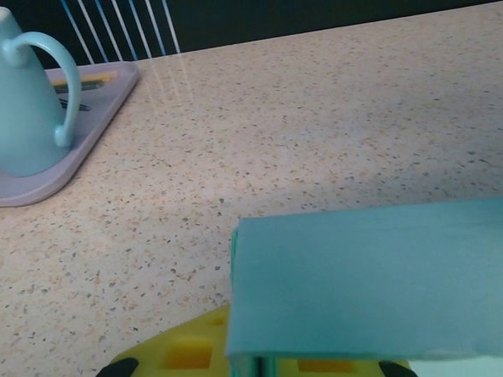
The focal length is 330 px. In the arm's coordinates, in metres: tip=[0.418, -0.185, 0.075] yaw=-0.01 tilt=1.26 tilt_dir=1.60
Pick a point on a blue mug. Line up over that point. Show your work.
Blue mug: pixel (27, 131)
Where the gripper would land: (257, 324)
Gap right in the image ≈ -0.175 m
Gap up in the image ≈ 0.163 m
Image right, in the arm's axes = (cos(yaw), sin(yaw)) = (cos(-0.01), sin(-0.01)) = (1.000, -0.010)
Image up, in the arm's axes = (-sin(yaw), cos(yaw)) = (0.010, 1.000)
Move = gap right × image right + gap up × image up = -0.175 × (1.000, -0.010) + 0.163 × (0.010, 1.000) = (-0.173, 0.165) m
New position = tip + move = (0.418, -0.185) + (-0.173, 0.165) = (0.245, -0.020) m
Length of the move = √((-0.173)² + 0.165²) = 0.239 m
Lined up to begin with (within 0.02 m)? 0.239 ≥ 0.02, so no
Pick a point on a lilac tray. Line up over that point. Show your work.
Lilac tray: pixel (2, 190)
Where the gripper would land: (257, 324)
Gap right in the image ≈ -0.210 m
Gap up in the image ≈ 0.144 m
Image right, in the arm's axes = (cos(yaw), sin(yaw)) = (cos(-0.01), sin(-0.01)) = (1.000, -0.010)
Image up, in the arm's axes = (-sin(yaw), cos(yaw)) = (0.010, 1.000)
Move = gap right × image right + gap up × image up = -0.210 × (1.000, -0.010) + 0.144 × (0.010, 1.000) = (-0.209, 0.146) m
New position = tip + move = (0.418, -0.185) + (-0.209, 0.146) = (0.209, -0.039) m
Length of the move = √((-0.209)² + 0.146²) = 0.255 m
Lined up to begin with (within 0.02 m)? 0.255 ≥ 0.02, so no
